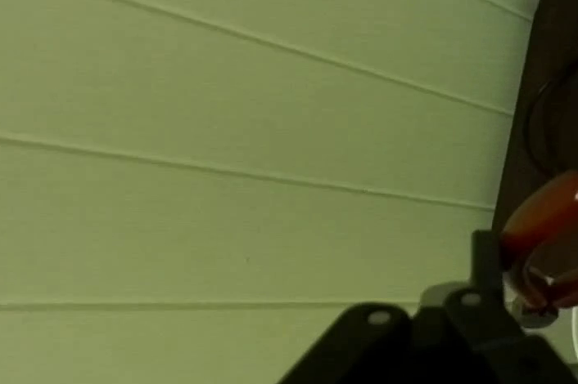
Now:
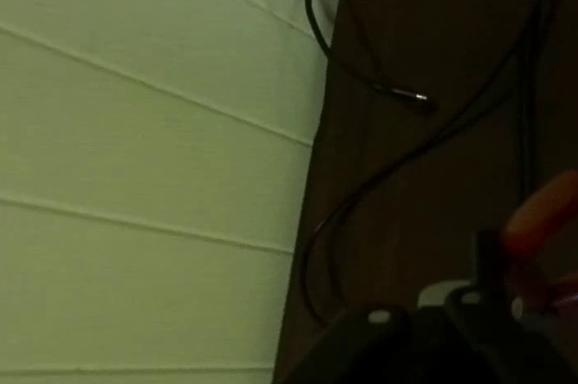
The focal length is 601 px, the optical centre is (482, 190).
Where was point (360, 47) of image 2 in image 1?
out of view
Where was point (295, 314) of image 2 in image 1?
[514, 168]
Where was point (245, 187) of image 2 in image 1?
[476, 56]
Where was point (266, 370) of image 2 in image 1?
[487, 210]
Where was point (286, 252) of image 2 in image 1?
[507, 115]
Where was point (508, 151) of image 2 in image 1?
out of view
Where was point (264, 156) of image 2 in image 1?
[491, 28]
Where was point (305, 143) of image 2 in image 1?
[526, 18]
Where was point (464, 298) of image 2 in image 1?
on the gripper
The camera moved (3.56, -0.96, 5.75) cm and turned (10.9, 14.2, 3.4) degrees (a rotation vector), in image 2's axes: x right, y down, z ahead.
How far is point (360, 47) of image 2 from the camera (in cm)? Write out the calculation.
Match in image 1: out of view, so can't triangulate
Depth ≈ 43.0 cm
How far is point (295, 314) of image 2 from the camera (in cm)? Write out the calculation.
Match in image 1: (514, 168)
Lens distortion: small
With the camera's turn undone = (514, 168) rotated by (-10.9, -14.2, -3.4) degrees = (365, 287)
Parallax in x = 365 - 295 = 70 px
Pixels from centre = 365 - 482 = -117 px
Depth = (focal length * move right - pixels from centre * move ahead) / parallax = (601 * 3.56 - (-117) * 5.75) / 70 = (2139.56 - (-672.75)) / 70 = 2812.31 / 70 = 40.2 cm
